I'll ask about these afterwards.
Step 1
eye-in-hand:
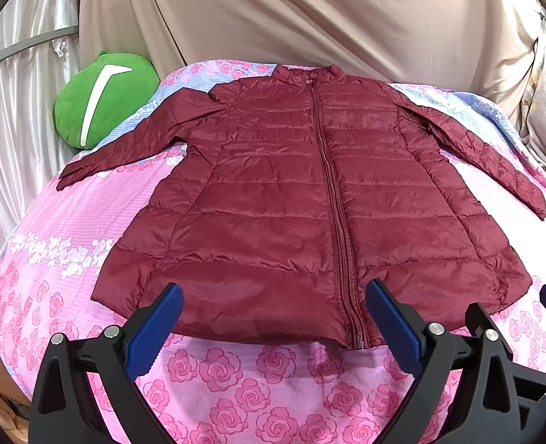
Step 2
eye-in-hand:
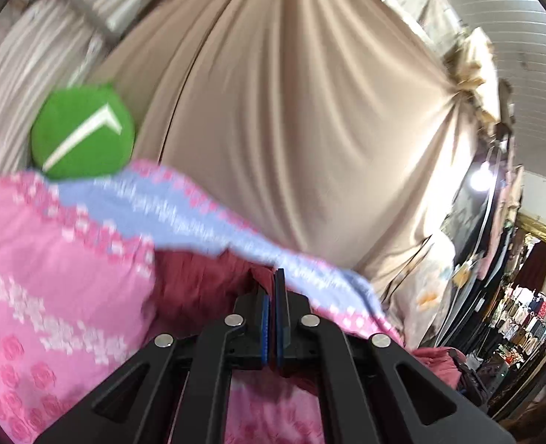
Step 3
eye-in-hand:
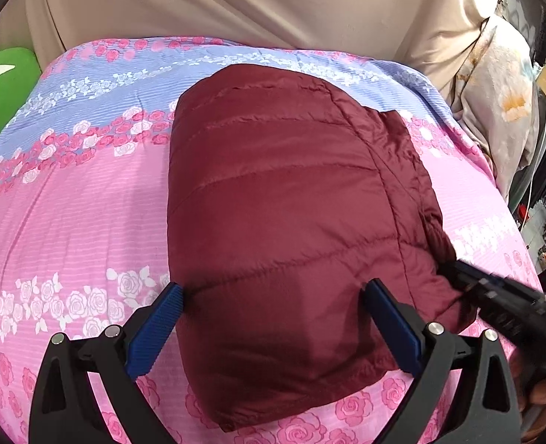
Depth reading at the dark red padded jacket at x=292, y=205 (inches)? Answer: 5.1
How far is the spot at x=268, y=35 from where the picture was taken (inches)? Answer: 17.8
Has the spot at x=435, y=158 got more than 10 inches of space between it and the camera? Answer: yes
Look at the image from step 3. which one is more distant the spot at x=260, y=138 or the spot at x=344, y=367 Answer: spot at x=260, y=138
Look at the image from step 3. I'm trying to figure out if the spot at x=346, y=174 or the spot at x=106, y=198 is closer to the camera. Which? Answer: spot at x=346, y=174
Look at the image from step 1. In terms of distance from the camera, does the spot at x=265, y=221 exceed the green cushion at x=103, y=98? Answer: no
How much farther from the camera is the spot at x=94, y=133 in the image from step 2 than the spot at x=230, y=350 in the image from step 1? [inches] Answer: 11.6
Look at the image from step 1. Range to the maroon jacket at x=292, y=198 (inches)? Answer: 10.9
